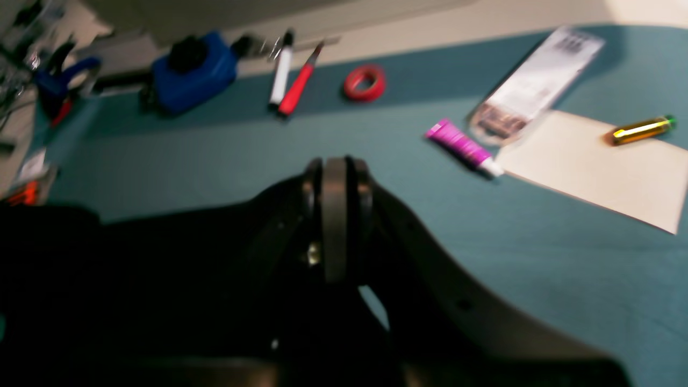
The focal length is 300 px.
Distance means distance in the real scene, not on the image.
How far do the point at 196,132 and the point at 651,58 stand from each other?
1.772 ft

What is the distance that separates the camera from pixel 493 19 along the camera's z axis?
1.204 feet

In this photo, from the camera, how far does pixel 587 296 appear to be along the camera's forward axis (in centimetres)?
23.0

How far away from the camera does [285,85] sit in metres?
0.407

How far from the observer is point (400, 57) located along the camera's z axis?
0.379 m

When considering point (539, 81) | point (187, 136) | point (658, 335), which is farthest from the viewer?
point (187, 136)

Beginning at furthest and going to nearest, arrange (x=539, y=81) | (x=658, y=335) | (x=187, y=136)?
(x=187, y=136) → (x=539, y=81) → (x=658, y=335)

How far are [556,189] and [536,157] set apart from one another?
0.118 ft

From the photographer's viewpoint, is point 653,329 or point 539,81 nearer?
point 653,329

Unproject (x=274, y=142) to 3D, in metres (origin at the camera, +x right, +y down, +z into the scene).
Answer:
(-0.090, -0.065, 0.374)

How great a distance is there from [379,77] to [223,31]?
315 millimetres

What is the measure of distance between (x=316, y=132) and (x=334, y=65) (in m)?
0.106

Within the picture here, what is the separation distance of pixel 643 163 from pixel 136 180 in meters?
0.581

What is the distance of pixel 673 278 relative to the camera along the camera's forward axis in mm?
220

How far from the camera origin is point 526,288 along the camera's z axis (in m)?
0.242

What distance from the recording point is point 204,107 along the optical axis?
43.8cm

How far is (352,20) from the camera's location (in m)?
0.424

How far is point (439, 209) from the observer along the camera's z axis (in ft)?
0.940

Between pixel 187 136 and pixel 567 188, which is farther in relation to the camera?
pixel 187 136

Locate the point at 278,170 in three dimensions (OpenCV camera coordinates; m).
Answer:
(-0.081, -0.029, 0.356)

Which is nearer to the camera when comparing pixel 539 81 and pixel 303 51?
pixel 539 81

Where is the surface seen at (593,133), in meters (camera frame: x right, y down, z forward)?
(0.235, -0.057, 0.277)
